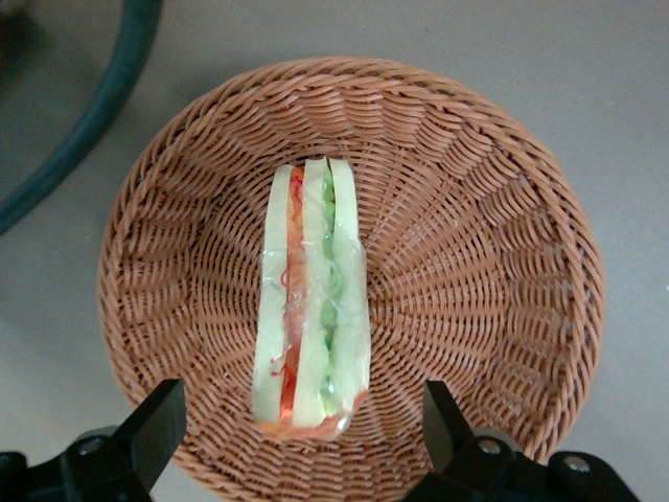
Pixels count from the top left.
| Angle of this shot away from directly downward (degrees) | 13° |
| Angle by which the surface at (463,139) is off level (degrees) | 61° |
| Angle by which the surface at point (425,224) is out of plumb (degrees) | 85° |
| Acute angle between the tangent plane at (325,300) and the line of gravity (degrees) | 40° |
